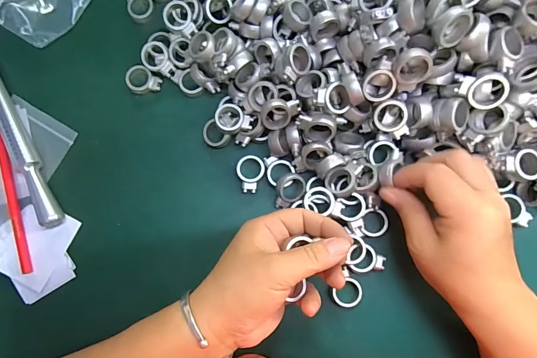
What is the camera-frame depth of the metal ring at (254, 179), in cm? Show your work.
Opposite edges: (250, 154), (250, 193)
Actual span parallel to the image plane: about 3.6 cm
Span in pixels = 193 - 154 = 39 px
Focal length: about 340 px
Distance = focal length * actual span / span in pixels = 340 * 3.6 / 39 = 31.4 cm
